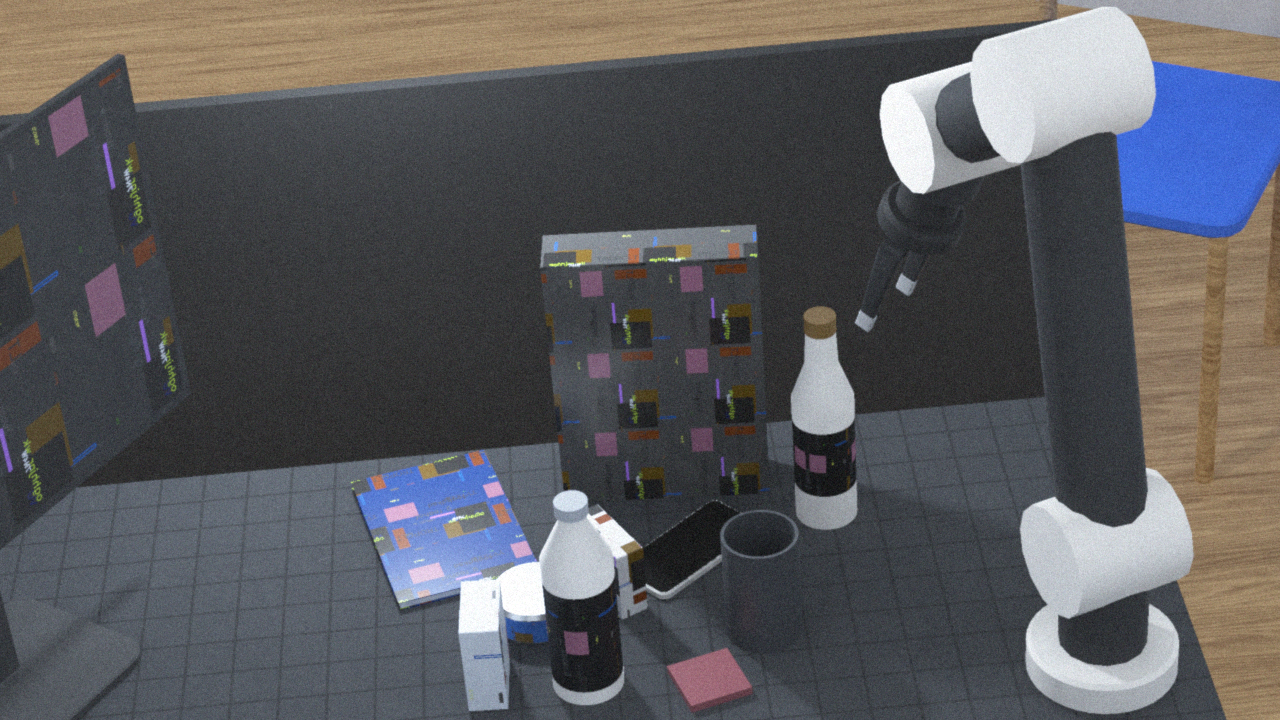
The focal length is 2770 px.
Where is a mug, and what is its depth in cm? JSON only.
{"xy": [761, 581], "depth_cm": 249.4}
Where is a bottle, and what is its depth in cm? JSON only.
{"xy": [581, 606], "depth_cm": 243.5}
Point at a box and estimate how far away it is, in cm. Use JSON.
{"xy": [657, 362], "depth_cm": 264.9}
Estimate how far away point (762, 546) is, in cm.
255.8
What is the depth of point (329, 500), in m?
2.777
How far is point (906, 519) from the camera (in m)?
2.691
